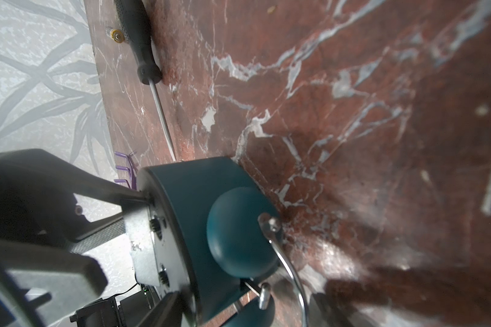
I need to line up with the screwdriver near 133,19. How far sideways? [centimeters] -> Just about 10 centimeters to the left.
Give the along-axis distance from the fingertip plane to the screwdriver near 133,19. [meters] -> Something like 0.16 meters.
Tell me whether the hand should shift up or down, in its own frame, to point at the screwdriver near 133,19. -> Go up.
